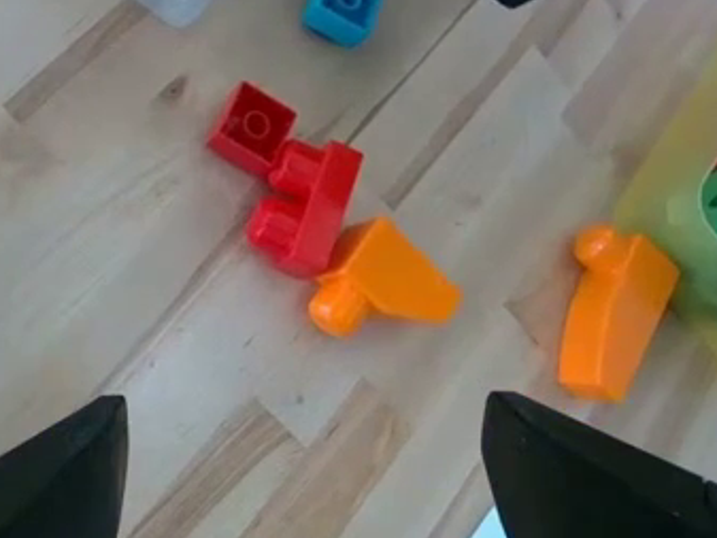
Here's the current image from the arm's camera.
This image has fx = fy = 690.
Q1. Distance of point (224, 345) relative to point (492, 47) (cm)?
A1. 24.8 centimeters or so.

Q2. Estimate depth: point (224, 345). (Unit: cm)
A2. I'd estimate 33.1 centimeters.

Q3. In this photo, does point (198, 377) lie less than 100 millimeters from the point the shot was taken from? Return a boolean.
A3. false

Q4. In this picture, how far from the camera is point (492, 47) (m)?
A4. The depth is 0.438 meters.

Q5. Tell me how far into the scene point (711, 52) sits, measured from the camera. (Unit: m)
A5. It's about 0.539 meters away.

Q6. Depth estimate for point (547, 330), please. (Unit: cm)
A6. Around 43.3 centimeters.

